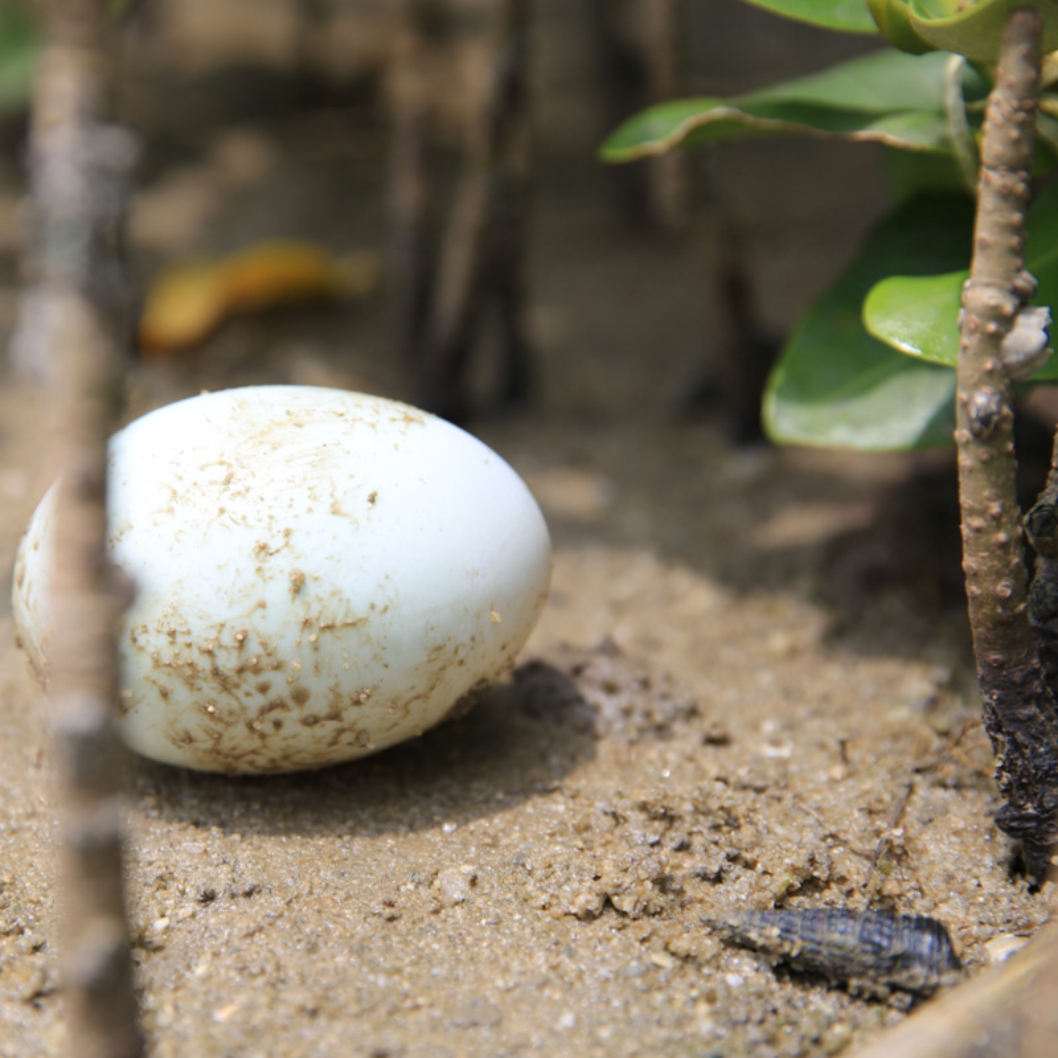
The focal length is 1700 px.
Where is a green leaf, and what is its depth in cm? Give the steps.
Location: (811, 107)
Opposite edges: (605, 144), (985, 86)
Apparent span = √((985 − 605)² + (144 − 86)²) = 384 px
Physical span ≈ 5.1 cm
Distance = focal length × physical span / apparent span = 1700 × 5.1 / 384 = 22.6 cm
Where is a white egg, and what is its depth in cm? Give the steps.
Location: (300, 577)
Opposite edges: (15, 609), (546, 549)
Apparent span = √((546 − 15)² + (609 − 549)²) = 534 px
Physical span ≈ 5.8 cm
Distance = focal length × physical span / apparent span = 1700 × 5.8 / 534 = 18.5 cm
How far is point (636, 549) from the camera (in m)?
0.27
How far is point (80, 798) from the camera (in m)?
0.14
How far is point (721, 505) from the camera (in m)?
0.28
